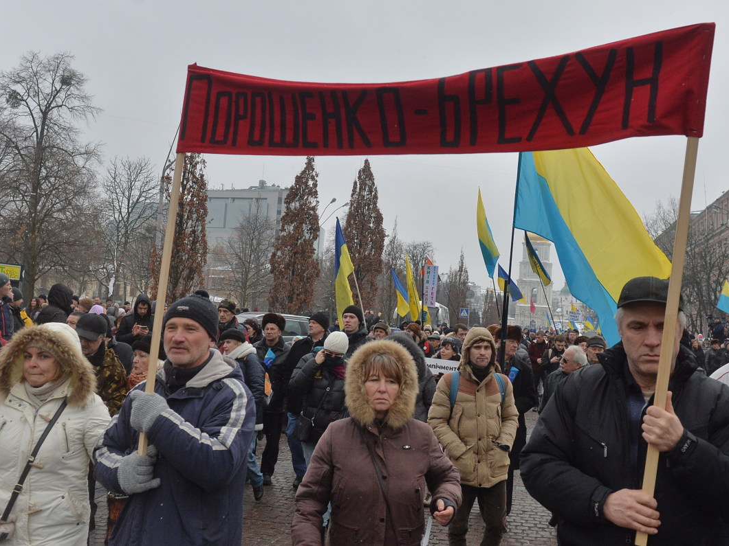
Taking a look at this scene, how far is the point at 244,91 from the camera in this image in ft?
11.7

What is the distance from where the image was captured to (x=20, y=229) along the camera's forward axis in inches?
1223

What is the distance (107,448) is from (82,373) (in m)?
0.88

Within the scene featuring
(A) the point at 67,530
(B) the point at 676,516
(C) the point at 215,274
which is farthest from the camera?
(C) the point at 215,274

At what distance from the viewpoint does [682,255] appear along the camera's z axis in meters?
2.30

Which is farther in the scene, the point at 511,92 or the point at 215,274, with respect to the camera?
the point at 215,274

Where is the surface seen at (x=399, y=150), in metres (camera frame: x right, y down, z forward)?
(0.18, -0.60, 3.34)

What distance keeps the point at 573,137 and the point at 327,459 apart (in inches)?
78.8

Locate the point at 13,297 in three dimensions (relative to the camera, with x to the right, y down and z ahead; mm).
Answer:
(-4431, 304, 8764)

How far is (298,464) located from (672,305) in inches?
253

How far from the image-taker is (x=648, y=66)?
276cm

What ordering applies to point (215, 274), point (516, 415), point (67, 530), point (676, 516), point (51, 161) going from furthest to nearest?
point (215, 274) > point (51, 161) > point (516, 415) > point (67, 530) > point (676, 516)

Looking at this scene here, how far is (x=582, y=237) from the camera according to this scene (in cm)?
485

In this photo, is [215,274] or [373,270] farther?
[215,274]

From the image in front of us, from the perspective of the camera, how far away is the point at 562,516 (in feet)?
7.96

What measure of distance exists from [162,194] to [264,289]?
37252 mm

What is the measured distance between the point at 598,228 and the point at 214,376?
2.99 meters

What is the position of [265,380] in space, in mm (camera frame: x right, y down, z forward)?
(-1154, 1257, 7961)

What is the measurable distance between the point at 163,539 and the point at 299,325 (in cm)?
1686

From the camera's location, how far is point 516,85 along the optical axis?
3.10 metres

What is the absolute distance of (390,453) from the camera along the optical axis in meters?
3.51

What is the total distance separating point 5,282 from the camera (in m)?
7.83

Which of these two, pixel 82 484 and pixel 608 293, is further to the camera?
pixel 608 293
